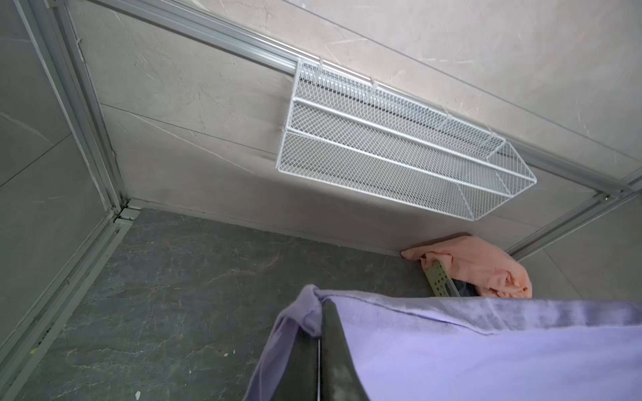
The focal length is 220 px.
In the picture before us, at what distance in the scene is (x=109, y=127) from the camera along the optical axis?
0.445 m

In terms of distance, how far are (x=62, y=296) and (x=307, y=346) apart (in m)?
0.583

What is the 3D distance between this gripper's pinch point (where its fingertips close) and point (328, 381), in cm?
3.6

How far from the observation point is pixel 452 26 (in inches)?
13.33

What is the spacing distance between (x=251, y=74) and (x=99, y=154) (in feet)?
1.168

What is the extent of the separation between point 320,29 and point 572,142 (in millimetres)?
578

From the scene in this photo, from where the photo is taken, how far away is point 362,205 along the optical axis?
611 mm

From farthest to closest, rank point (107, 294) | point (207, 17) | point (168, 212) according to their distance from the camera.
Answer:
point (168, 212), point (107, 294), point (207, 17)

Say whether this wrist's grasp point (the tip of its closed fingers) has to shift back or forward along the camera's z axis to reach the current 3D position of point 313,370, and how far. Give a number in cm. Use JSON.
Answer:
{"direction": "back", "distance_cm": 3.3}

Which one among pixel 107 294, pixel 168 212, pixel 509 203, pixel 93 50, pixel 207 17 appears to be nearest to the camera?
pixel 207 17

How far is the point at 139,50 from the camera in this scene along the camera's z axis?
0.356 m

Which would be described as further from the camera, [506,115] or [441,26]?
[506,115]

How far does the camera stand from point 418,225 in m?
0.673

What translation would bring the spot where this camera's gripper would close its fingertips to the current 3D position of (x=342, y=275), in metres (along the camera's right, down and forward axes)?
(0.061, 0.164, 0.517)

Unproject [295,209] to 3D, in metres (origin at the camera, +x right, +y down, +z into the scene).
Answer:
(-0.069, 0.047, 0.615)

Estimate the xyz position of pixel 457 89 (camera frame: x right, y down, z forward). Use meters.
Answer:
(0.245, -0.170, 0.403)

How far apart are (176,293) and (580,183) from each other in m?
0.969

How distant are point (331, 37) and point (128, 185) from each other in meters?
0.559

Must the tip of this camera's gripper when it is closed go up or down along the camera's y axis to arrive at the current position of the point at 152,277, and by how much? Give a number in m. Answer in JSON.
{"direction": "down", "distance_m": 0.116}

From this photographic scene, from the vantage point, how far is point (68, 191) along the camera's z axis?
1.403 feet

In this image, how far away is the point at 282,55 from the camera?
0.351 metres

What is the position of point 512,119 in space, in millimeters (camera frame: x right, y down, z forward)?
(380, -132, 446)

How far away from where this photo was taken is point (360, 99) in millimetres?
386

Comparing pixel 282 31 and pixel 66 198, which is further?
pixel 66 198

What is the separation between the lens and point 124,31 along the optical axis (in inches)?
13.32

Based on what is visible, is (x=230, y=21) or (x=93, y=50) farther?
(x=93, y=50)

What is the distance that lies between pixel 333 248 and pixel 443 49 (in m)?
0.499
